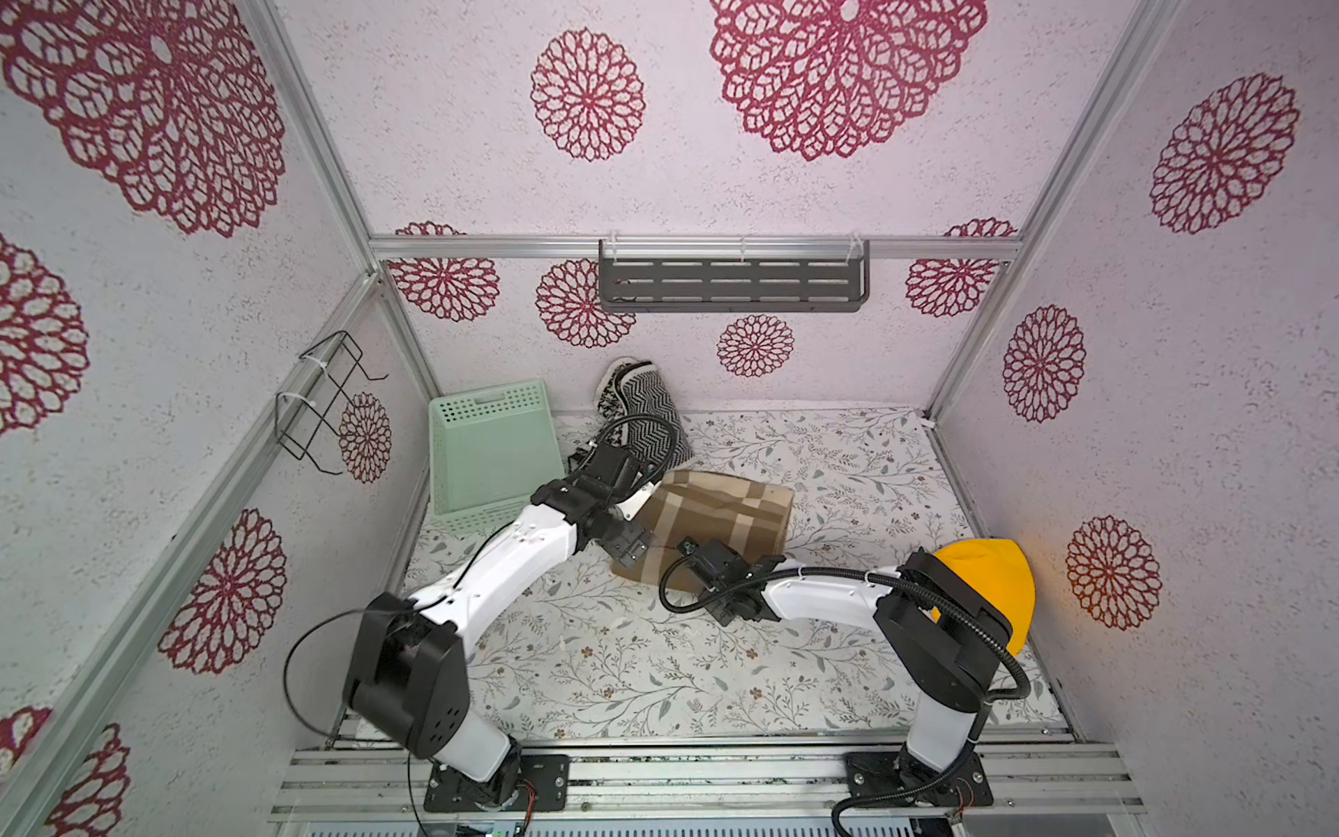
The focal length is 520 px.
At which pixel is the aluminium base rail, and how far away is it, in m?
(321, 787), 0.768 m
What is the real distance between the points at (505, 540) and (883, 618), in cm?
38.2
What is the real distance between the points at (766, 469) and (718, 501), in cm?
14.9
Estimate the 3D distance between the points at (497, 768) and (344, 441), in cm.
61.0
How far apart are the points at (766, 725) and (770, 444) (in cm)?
59.6
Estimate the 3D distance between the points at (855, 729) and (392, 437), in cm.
101.2
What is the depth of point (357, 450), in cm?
94.7
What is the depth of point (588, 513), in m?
0.598
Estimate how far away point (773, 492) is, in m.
1.075
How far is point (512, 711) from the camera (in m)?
0.822
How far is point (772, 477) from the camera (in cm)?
112.4
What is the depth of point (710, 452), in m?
1.171
